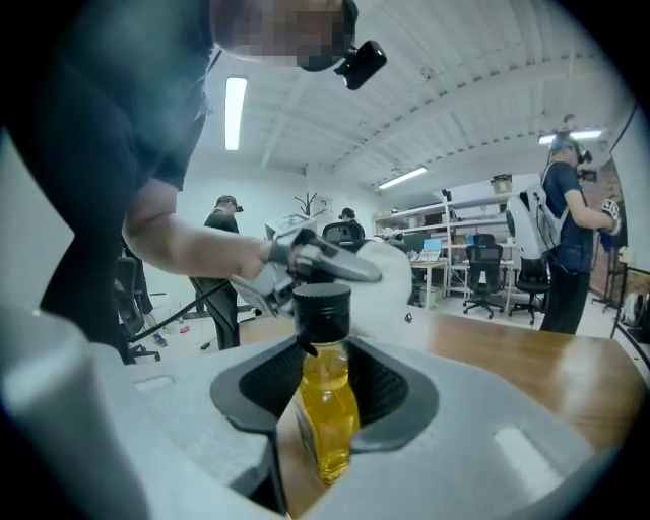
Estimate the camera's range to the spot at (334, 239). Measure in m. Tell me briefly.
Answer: Along the camera's viewing axis, the spot at (334, 239) is 1.09 m out.
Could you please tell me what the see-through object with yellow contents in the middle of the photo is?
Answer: It is a clear bottle of yellow liquid with a black cap.
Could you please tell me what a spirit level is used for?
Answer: A spirit level is used to check whether a surface is perfectly horizontal or vertical.
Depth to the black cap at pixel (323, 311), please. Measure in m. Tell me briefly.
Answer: From the viewpoint of this photo, the black cap at pixel (323, 311) is 0.08 m away.
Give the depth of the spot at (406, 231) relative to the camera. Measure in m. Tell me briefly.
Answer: Along the camera's viewing axis, the spot at (406, 231) is 3.42 m out.
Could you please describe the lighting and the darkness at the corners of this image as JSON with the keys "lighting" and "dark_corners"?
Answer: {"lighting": "bright indoor light from ceiling fixtures", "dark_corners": true}
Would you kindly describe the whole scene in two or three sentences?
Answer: A wide-angle view from a gripper shows its dark jaws around a bottle on a wooden table, with a person in dark clothing leaning in from the left. Behind them is a white-walled room with shelves, desks and office chairs. Several other people are in the room, including one on the right wearing headgear and a white pack on their back.
